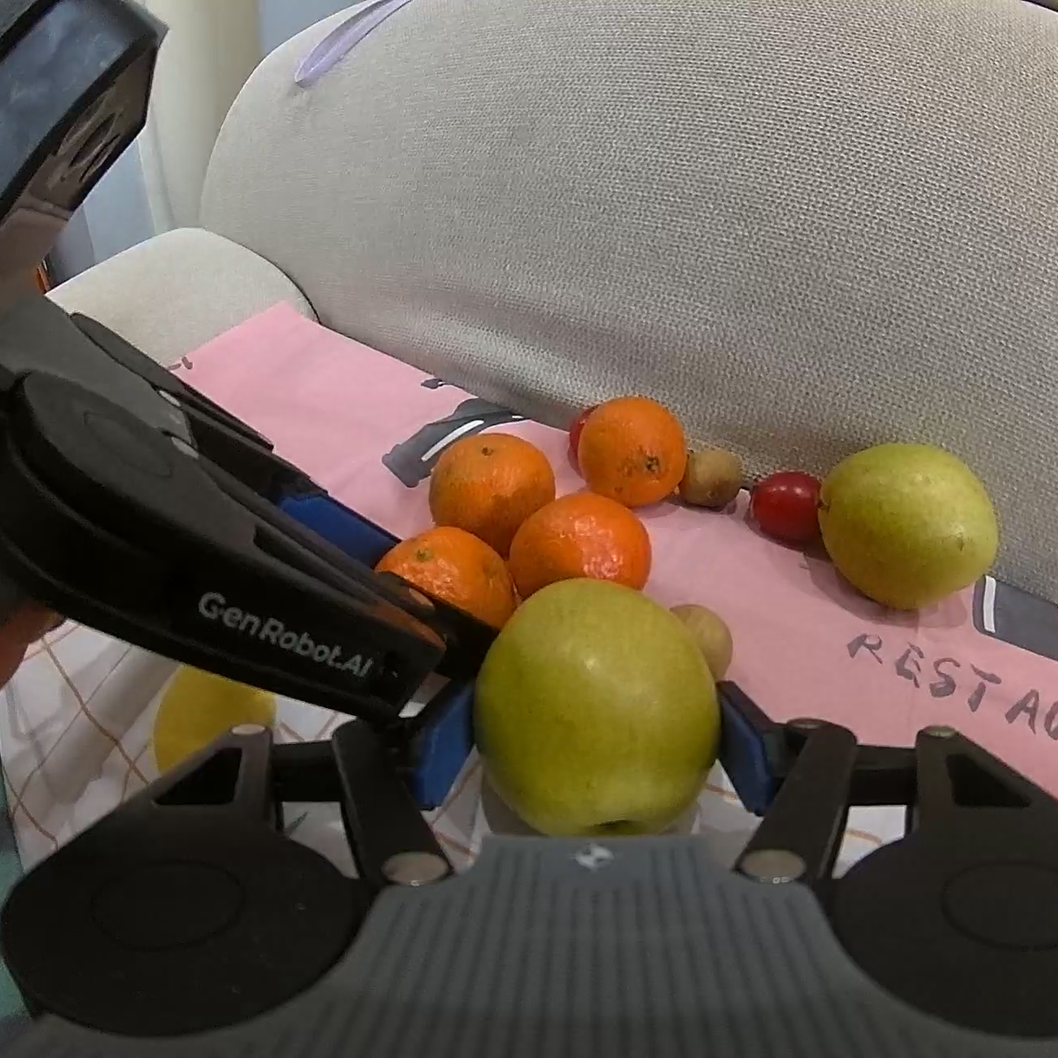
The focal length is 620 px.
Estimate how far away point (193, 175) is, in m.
1.25
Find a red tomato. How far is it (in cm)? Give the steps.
Location: (783, 501)
Edges: (784, 540), (785, 472)
Span in the image = √((785 - 784)² + (540 - 472)²) = 68 px
True span ≈ 2.9 cm
Depth = focal length × true span / span in the image = 620 × 2.9 / 68 = 26.4 cm
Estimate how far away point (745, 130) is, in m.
0.22
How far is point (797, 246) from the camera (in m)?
0.23
